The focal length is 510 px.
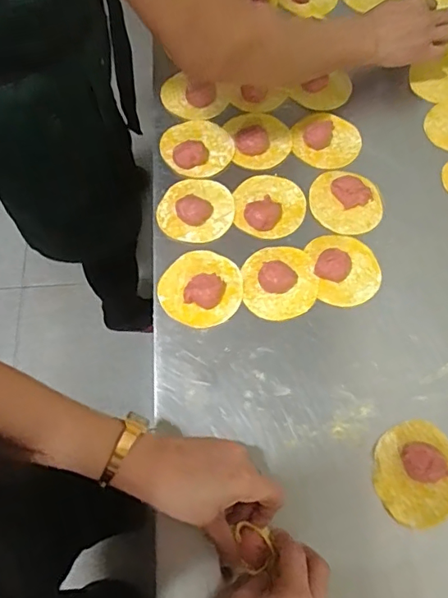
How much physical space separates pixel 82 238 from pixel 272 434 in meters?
0.47

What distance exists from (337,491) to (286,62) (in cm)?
40.3

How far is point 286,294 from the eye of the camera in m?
0.53

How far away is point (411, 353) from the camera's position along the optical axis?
0.51m

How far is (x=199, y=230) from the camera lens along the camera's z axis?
553 mm

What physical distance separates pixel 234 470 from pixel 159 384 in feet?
0.42

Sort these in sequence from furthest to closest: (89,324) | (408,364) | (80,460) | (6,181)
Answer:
(89,324)
(6,181)
(408,364)
(80,460)

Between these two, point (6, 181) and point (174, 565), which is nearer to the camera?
point (174, 565)

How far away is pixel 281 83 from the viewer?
1.685 feet

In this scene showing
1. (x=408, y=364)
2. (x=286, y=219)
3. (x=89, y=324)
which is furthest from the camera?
(x=89, y=324)

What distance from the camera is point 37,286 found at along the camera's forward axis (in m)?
1.37

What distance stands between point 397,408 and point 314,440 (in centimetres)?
8.6

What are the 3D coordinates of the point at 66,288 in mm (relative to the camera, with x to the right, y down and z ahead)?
(-413, -29, 1362)

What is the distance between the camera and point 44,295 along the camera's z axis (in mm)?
1370

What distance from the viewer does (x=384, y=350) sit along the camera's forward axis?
1.661 feet

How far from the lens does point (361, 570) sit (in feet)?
1.46

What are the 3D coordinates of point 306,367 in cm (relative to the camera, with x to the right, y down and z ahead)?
(8.2, 6.7, 50.3)

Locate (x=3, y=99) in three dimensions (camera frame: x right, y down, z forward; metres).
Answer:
(-0.231, -0.209, 0.531)

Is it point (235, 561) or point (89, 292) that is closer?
point (235, 561)

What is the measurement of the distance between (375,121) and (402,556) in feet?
1.57

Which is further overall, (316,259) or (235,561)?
(316,259)

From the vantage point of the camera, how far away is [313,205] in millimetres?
563

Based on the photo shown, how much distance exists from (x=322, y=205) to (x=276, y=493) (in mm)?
308
